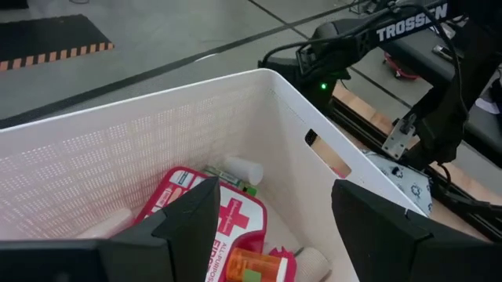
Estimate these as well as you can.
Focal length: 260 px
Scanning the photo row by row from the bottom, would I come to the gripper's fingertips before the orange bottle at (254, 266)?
no
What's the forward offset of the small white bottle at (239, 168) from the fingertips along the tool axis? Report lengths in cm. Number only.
27.0
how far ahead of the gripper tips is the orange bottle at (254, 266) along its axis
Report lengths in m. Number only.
0.125
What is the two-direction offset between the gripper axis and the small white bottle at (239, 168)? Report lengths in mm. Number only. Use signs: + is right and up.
(-33, -119)
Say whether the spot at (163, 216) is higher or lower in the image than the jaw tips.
lower
